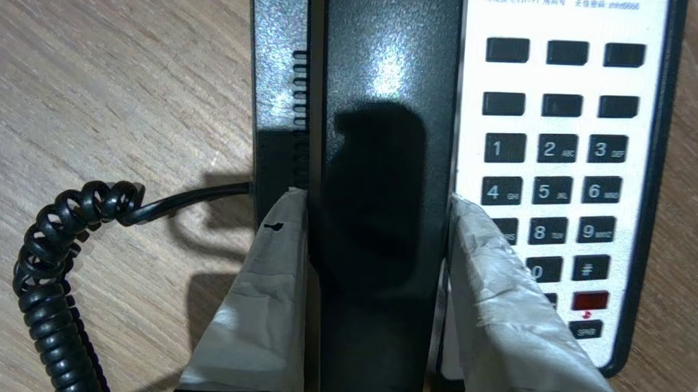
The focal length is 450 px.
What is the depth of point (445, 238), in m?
0.14
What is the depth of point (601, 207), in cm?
16.8
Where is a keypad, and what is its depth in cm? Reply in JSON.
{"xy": [552, 183], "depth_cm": 16.3}
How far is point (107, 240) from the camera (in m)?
0.18
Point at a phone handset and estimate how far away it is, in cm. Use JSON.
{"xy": [385, 149], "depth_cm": 13.2}
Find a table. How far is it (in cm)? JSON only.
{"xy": [68, 93], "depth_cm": 17.7}
